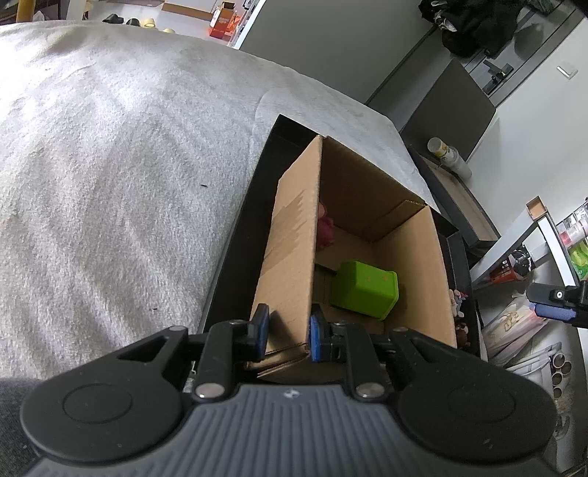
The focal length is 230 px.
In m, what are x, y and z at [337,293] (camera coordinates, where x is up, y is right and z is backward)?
(-0.041, 0.040, -0.204)

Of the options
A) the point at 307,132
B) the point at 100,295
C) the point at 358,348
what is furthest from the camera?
the point at 307,132

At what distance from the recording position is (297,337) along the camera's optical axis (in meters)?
0.109

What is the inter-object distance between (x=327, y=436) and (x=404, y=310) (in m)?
0.203

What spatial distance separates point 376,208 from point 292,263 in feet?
0.489

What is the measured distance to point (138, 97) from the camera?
22.4 centimetres

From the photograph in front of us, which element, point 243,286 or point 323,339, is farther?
point 243,286

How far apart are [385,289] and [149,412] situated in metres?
0.193

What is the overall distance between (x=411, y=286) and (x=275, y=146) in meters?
0.248

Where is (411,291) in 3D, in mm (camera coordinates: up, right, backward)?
(-45, 121, -211)

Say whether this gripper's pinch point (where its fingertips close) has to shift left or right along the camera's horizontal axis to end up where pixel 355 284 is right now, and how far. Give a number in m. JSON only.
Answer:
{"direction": "right", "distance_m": 0.053}

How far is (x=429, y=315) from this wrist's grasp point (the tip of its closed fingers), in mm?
140

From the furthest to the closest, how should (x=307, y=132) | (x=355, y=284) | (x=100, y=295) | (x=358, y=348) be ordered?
(x=307, y=132), (x=355, y=284), (x=100, y=295), (x=358, y=348)

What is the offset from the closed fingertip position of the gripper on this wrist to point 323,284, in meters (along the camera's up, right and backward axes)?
(0.000, 0.029, -0.084)

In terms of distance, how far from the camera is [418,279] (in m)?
0.208

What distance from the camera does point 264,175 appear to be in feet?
0.838

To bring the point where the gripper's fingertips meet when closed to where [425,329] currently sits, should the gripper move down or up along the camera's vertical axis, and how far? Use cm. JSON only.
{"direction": "down", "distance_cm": 4.1}

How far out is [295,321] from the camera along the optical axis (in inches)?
4.58

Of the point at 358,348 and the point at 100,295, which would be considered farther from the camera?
the point at 100,295

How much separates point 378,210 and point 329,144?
9.6 cm

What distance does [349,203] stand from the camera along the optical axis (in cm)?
24.3

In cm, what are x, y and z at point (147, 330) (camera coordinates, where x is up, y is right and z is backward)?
(-5.7, -10.1, -12.8)

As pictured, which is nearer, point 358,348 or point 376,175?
point 358,348

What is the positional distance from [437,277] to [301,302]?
0.497 ft

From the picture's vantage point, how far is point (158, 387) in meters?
0.050

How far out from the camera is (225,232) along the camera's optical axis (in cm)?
19.5

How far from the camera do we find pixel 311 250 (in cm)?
13.0
